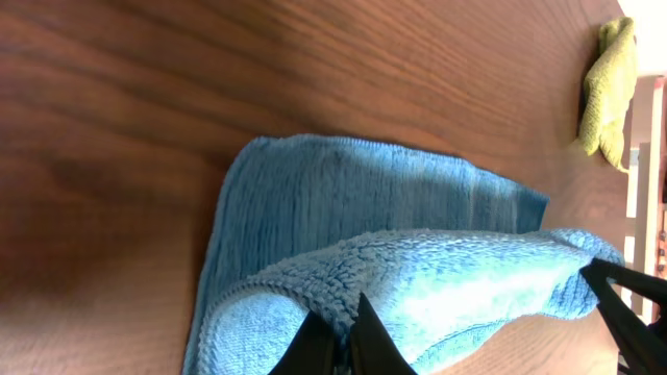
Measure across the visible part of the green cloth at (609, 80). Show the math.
True span ≈ 18.7 cm
Edges: (602, 153), (616, 20)
Span in pixels = sqrt((616 - 602)^2 + (153 - 20)^2) = 134 px
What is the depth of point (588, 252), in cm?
24.8
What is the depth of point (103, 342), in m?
0.109
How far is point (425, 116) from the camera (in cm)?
21.6
